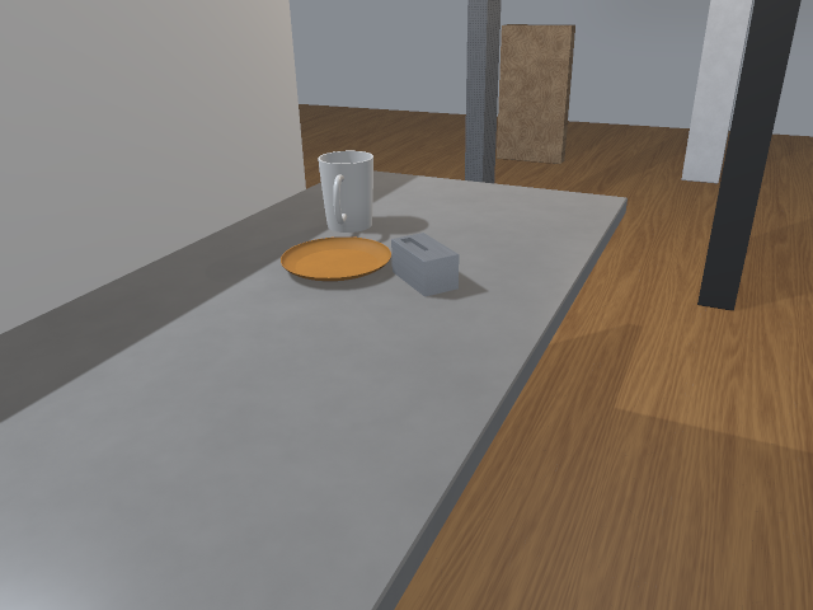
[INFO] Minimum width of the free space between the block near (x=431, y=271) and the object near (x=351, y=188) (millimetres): 139
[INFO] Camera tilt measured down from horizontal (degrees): 26
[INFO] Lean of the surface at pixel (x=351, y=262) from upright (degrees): 90
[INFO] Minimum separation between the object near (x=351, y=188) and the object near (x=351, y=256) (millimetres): 30
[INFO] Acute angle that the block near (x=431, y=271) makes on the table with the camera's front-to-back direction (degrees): 27
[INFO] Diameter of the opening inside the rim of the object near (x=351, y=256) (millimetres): 149
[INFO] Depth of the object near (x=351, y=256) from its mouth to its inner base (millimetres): 12
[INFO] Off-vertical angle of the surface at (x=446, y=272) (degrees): 0
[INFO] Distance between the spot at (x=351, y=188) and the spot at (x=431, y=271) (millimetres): 263
